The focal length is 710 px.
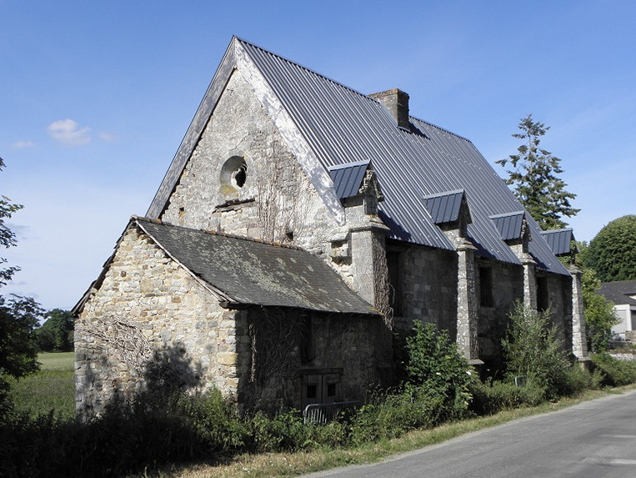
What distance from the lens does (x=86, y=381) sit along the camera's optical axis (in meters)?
14.3

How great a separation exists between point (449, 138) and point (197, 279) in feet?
59.3

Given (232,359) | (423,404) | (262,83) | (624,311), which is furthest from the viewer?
(624,311)

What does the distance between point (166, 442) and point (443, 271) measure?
10.7 meters

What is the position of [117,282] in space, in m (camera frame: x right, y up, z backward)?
(-3.98, -0.86, -14.01)

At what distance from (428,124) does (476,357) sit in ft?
37.2

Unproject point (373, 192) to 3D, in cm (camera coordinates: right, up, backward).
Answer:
(129, 108, -1628)

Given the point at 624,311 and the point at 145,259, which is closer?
the point at 145,259

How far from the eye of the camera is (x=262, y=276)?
14.0m

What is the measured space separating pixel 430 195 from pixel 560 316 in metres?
10.2

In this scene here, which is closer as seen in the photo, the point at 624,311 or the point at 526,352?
the point at 526,352

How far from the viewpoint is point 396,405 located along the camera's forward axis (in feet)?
49.3

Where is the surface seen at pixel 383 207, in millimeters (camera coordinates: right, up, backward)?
(1642, 800, -17825)

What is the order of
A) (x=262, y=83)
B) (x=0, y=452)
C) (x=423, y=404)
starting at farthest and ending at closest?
(x=262, y=83) > (x=423, y=404) > (x=0, y=452)

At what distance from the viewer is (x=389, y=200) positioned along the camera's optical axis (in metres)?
18.5

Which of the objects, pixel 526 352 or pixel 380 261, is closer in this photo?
pixel 380 261

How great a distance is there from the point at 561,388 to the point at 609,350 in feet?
83.3

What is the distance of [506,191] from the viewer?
28.6 meters

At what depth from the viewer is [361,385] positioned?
49.5ft

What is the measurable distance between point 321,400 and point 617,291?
63416 mm

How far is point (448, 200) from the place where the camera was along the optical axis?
1982cm

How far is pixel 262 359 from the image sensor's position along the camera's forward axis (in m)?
12.6

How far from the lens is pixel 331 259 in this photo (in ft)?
54.2
